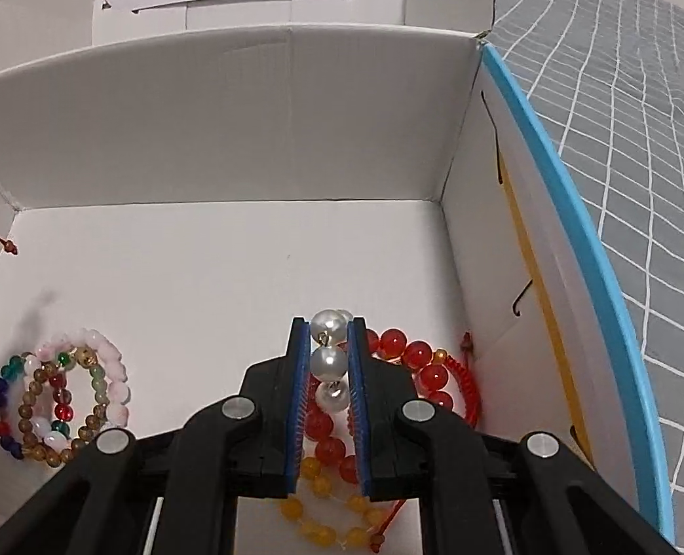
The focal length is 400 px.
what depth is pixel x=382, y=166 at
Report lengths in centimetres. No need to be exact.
23 centimetres.
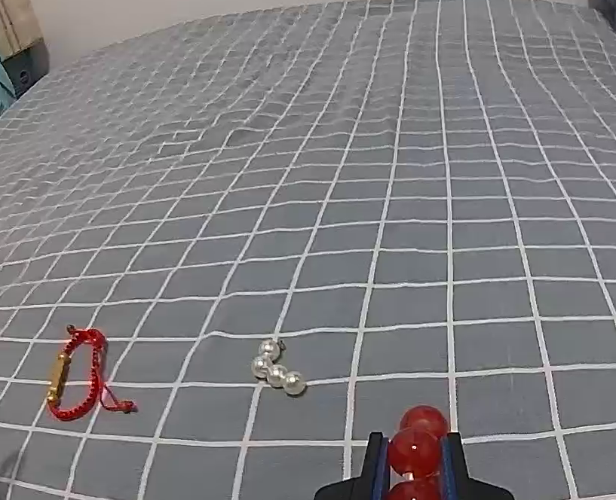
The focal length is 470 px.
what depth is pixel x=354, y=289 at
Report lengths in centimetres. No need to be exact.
29 centimetres.
